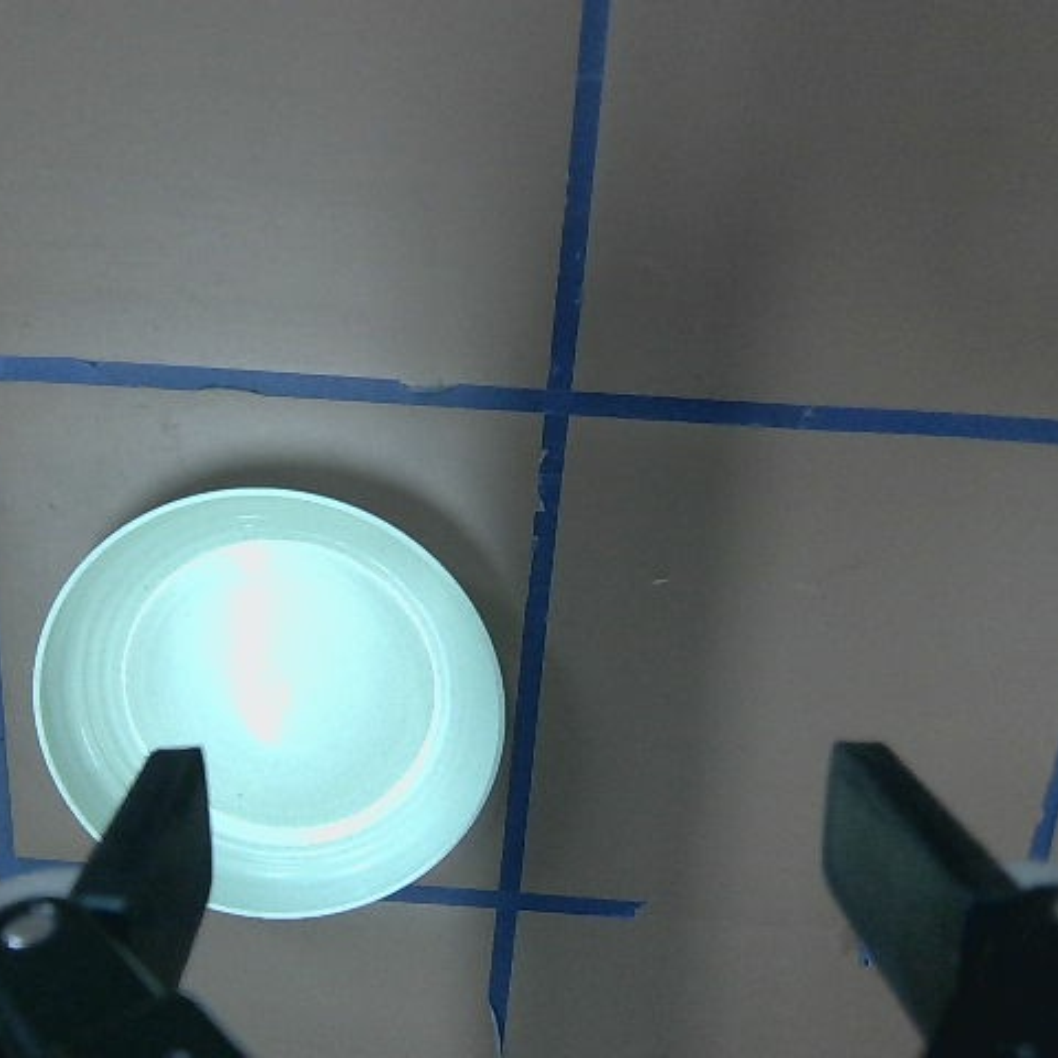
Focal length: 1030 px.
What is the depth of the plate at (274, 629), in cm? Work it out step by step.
Real size ≈ 19.4 cm
Edge pixels: (71, 578), (474, 819)
Size in the image = sqrt((474 - 71)^2 + (819 - 578)^2) = 470 px
Depth = focal length * real size / size in the image = 1030 * 19.4 / 470 = 42.5 cm
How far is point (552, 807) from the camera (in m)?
0.466
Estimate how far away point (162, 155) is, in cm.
39.0
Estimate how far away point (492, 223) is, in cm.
39.3
